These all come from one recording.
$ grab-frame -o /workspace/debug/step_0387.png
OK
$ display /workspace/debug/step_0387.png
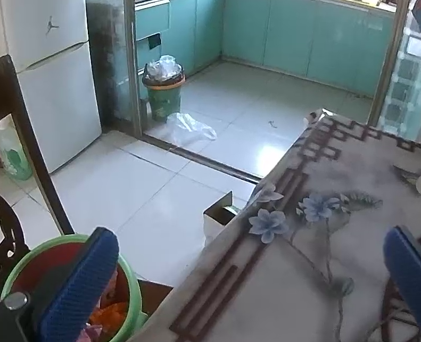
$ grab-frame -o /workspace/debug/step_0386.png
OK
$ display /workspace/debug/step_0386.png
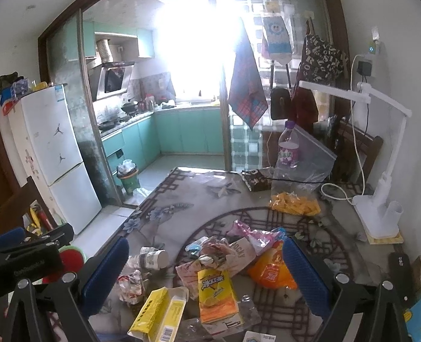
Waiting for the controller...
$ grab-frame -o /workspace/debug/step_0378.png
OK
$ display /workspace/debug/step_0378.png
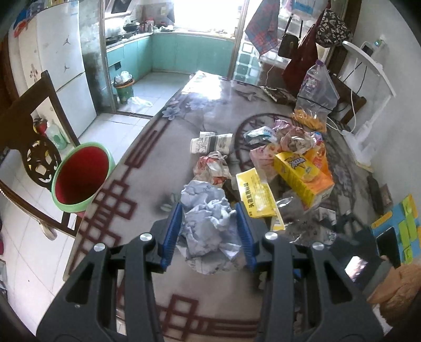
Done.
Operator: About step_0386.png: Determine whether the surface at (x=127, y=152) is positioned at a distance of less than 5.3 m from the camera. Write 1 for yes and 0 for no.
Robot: 1
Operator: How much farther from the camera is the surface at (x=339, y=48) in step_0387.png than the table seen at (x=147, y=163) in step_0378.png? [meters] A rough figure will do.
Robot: 2.0 m
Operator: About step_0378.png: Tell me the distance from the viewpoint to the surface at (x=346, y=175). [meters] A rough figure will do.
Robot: 0.4 m
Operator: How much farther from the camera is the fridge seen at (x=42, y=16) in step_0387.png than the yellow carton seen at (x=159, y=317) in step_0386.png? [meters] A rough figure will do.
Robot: 1.0 m
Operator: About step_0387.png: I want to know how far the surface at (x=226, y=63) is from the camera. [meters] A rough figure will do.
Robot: 2.9 m
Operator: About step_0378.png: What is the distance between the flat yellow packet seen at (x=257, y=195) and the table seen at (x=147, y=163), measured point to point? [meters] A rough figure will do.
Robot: 0.2 m
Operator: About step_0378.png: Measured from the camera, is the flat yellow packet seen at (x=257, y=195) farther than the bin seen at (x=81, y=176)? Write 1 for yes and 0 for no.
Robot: 0
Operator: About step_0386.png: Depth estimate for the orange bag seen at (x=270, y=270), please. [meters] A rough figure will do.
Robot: 0.3 m
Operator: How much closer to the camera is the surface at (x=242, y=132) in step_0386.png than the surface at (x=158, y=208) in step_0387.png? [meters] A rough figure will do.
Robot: 0.3 m
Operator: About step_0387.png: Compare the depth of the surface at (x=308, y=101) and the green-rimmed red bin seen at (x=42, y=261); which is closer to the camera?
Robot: the green-rimmed red bin seen at (x=42, y=261)
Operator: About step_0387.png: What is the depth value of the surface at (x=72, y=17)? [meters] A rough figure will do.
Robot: 1.4 m
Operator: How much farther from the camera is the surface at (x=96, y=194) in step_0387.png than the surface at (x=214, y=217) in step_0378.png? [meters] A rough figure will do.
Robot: 1.5 m
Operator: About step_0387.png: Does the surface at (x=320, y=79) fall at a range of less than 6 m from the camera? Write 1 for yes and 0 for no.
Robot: 1
